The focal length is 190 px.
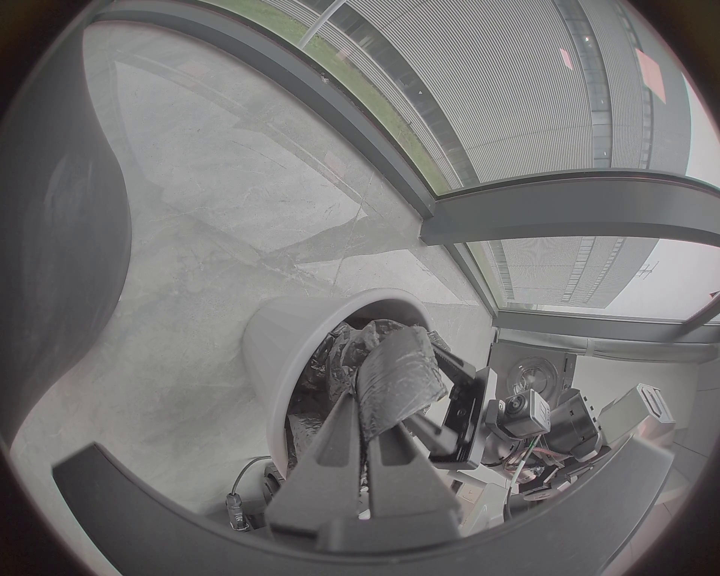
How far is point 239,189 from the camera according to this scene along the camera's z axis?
270 mm

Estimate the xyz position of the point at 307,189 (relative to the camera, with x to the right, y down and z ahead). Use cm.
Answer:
(-10.7, -19.6, 35.6)

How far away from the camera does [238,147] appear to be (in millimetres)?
255

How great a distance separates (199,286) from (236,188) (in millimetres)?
169

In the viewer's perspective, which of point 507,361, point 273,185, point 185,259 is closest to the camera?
point 185,259

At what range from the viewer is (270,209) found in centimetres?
31.1

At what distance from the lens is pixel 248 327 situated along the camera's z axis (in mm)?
279

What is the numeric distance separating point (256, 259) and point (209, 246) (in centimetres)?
8.0

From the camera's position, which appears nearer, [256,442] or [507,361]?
[256,442]

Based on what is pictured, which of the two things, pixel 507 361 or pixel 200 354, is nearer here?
pixel 200 354

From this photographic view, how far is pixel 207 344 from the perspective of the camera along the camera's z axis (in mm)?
252

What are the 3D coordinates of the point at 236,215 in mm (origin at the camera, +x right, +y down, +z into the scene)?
(-204, -119, 273)

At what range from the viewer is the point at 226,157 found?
24.5 cm

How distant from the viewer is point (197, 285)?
0.241m

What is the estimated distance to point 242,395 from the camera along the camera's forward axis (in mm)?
288

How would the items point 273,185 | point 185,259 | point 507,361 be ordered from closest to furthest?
point 185,259
point 273,185
point 507,361

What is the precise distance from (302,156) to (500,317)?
1.950m

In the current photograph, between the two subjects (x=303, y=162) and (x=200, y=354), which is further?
(x=303, y=162)

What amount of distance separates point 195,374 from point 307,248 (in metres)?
0.298

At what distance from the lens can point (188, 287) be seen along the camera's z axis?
0.232m

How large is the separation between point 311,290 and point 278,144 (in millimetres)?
297

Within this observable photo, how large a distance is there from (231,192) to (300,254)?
0.537ft

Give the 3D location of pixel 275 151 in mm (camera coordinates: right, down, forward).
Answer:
(-162, -258, 301)
